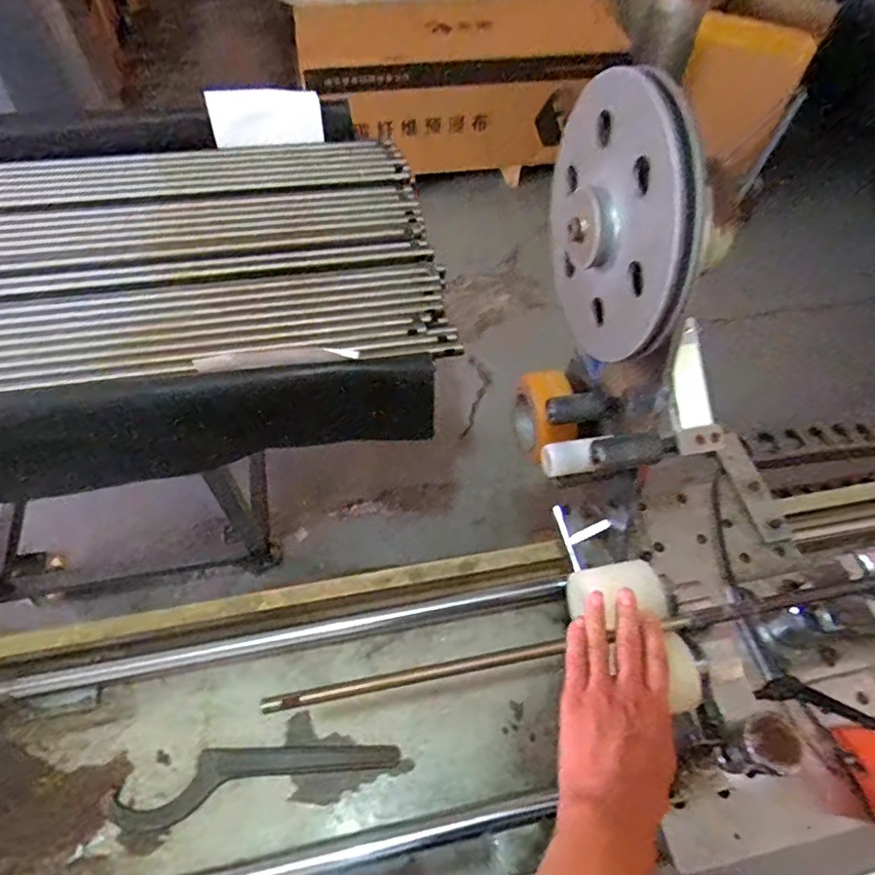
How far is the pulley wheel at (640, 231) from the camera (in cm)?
50.2
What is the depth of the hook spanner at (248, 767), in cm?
66.5
